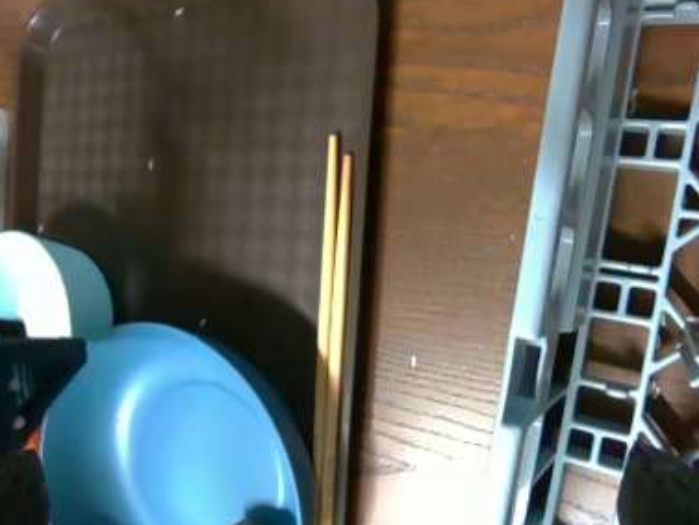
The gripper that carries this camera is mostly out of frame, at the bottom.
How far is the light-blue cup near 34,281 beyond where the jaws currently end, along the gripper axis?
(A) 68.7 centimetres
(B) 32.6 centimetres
(B)
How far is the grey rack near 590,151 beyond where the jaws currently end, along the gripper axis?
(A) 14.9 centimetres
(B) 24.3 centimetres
(A)
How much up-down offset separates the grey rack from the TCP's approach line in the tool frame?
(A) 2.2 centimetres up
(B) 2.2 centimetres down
(A)
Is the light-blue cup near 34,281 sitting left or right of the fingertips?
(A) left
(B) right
(A)
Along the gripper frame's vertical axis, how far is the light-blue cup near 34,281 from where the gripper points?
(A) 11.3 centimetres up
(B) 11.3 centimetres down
(B)
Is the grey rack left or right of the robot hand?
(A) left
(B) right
(B)
